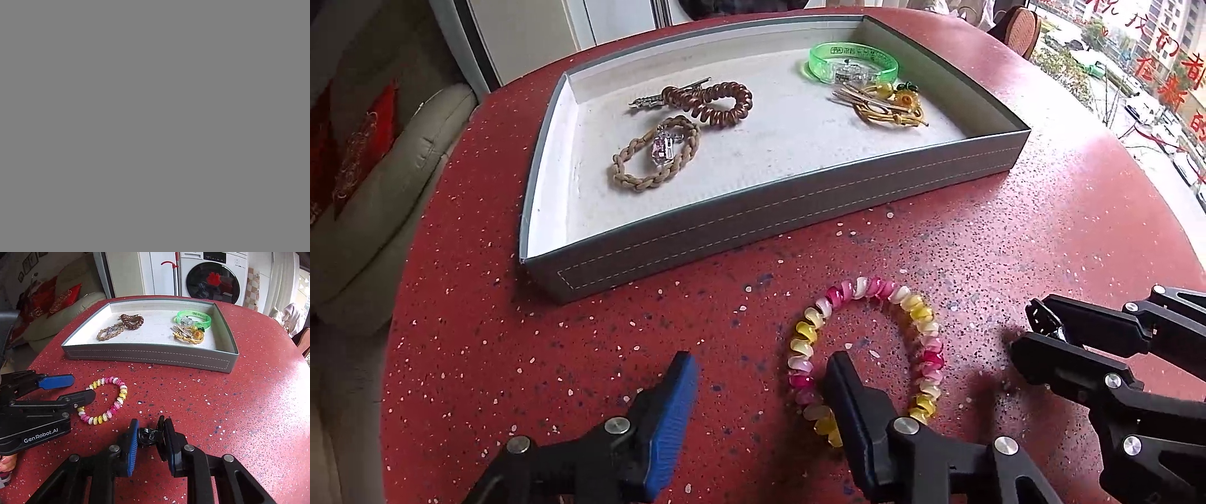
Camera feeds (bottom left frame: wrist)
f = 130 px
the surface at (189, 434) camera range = 126 millimetres
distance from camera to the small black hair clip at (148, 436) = 106 millimetres
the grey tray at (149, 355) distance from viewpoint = 181 millimetres
